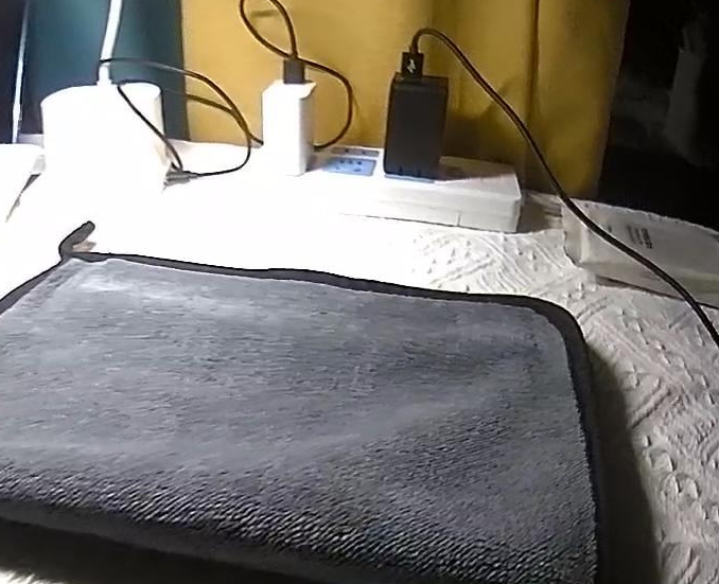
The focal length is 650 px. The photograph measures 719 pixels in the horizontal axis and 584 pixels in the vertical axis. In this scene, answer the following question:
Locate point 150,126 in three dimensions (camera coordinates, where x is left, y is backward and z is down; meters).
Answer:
(0.148, -0.445, -0.124)

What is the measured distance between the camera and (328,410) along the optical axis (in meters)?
0.26

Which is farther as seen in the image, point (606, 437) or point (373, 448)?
point (606, 437)

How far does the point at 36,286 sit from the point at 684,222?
46.5 cm

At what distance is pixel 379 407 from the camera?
10.38 inches

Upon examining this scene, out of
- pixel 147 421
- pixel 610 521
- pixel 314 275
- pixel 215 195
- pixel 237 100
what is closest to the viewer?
pixel 610 521

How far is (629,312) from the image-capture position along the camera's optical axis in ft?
1.20

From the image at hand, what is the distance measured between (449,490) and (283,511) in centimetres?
5.9

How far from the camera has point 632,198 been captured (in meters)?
0.50

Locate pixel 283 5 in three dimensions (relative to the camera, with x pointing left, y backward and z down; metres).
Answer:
(0.057, -0.455, -0.217)

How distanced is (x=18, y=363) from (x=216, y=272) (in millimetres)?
124

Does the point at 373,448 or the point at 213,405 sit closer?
the point at 373,448

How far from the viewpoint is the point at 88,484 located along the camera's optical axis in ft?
0.66

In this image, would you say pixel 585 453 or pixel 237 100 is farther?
pixel 237 100

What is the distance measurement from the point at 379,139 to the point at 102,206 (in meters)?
0.21

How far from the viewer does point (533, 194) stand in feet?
1.57

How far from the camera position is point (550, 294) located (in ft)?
1.23

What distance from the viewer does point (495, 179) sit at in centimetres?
45.8

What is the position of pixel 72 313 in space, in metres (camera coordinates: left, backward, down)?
(0.148, -0.316, 0.005)

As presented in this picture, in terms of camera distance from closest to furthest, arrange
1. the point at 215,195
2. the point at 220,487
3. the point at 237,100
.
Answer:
the point at 220,487
the point at 215,195
the point at 237,100

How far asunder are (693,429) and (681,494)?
47 mm

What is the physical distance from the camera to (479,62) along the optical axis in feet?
1.47

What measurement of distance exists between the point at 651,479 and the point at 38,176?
46.2cm
